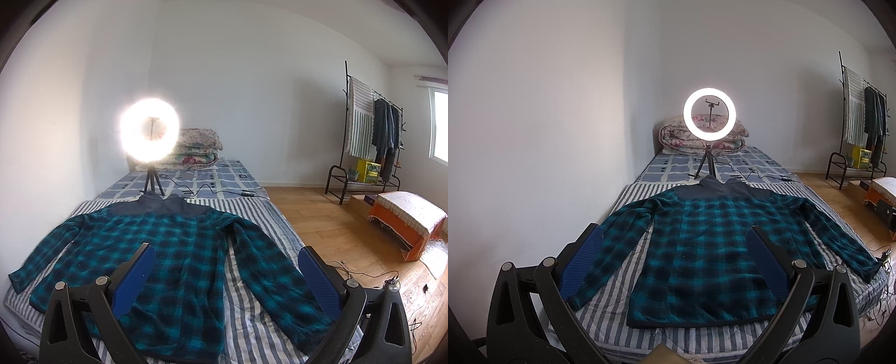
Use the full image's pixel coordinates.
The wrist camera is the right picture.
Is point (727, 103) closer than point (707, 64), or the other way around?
point (727, 103)

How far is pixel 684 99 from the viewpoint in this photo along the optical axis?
5.632 ft

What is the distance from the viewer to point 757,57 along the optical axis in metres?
1.408

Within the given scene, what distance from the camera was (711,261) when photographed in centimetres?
39.8

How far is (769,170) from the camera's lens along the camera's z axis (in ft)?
3.378

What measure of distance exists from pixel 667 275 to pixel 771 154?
1949 mm

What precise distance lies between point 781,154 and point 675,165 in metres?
1.445

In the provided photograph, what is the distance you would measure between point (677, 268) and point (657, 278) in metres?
0.060

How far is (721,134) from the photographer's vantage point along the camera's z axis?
0.809 m

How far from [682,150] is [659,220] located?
91.9 cm

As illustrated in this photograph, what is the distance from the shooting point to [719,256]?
0.411 m

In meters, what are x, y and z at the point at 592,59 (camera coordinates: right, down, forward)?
(-0.258, -0.392, 0.431)

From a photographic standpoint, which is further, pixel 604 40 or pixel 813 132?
pixel 813 132

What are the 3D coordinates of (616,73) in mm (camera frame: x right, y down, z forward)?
(-235, -448, 624)

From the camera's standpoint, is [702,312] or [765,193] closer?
[702,312]

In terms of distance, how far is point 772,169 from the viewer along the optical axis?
3.489 ft

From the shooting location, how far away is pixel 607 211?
0.642 meters
